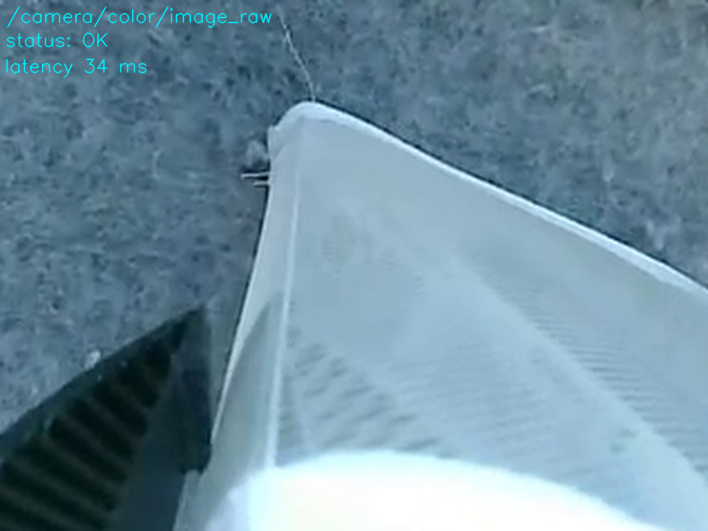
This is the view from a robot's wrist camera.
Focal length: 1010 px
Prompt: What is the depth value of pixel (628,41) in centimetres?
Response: 28.6

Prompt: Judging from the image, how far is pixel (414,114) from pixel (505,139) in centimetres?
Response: 2.6

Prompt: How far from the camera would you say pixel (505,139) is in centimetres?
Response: 28.3

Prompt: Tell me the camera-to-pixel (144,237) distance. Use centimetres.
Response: 27.1

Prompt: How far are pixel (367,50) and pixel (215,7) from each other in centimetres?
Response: 4.3

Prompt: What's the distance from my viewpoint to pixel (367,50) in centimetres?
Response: 27.7

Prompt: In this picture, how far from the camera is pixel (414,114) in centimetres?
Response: 27.9

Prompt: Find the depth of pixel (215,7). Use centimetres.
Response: 27.0

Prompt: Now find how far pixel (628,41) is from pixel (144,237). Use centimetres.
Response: 14.4

